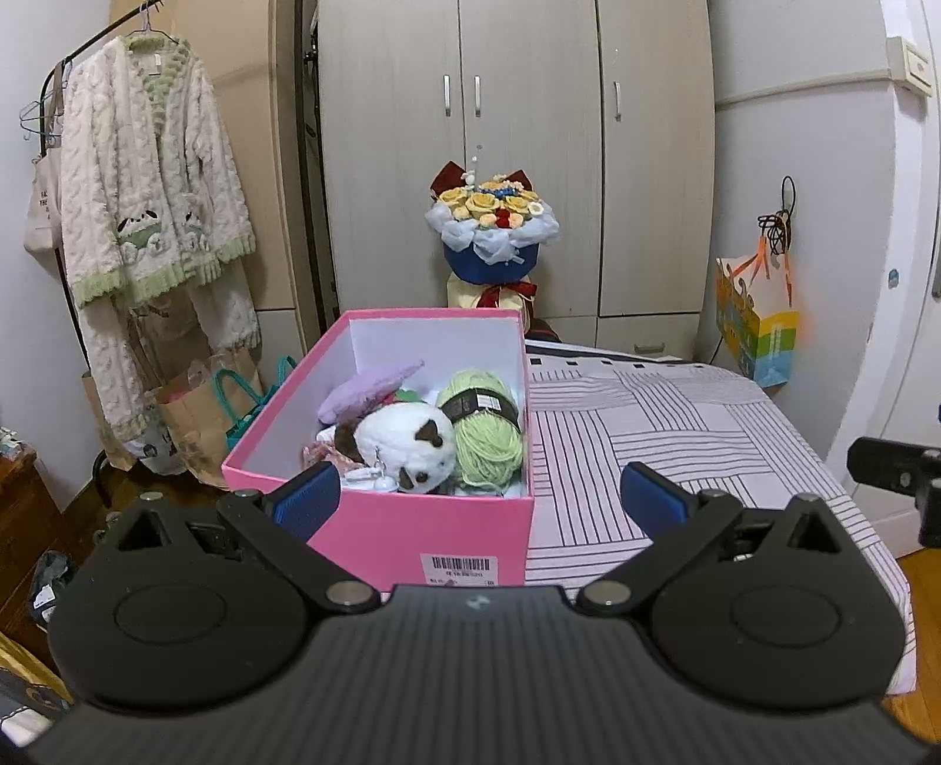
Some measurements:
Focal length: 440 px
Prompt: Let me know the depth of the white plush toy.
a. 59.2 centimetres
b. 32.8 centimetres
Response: b

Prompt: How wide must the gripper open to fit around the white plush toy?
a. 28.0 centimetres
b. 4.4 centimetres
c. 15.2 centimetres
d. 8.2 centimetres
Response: d

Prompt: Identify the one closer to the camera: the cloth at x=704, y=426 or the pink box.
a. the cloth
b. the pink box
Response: b

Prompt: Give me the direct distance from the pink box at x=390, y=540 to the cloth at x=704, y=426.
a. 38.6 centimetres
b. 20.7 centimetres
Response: a

